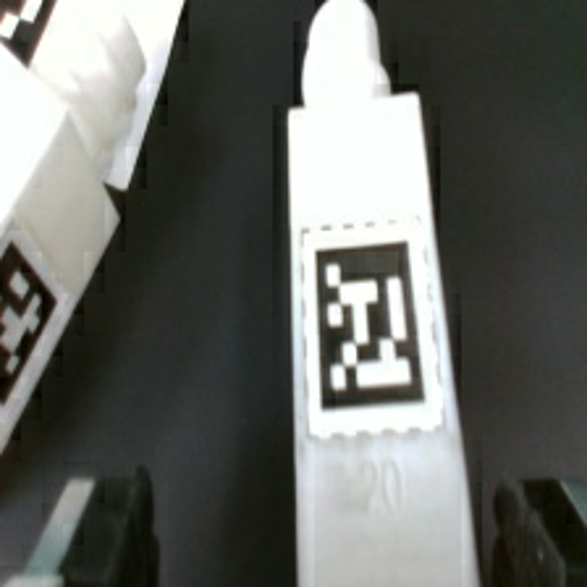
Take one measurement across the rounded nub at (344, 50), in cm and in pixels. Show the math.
True span ≈ 1.9 cm
Edge pixels: (307, 54), (378, 48)
Span in the image = √((378 - 307)² + (54 - 48)²) = 71 px
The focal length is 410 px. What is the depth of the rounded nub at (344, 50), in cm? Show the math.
Depth = focal length × true span / span in the image = 410 × 1.9 / 71 = 11.0 cm
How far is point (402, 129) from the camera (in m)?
0.092
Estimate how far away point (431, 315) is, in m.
0.081
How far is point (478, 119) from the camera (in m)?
0.130
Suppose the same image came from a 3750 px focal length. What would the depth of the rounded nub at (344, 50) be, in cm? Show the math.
Depth = focal length × true span / span in the image = 3750 × 1.9 / 71 = 100.4 cm
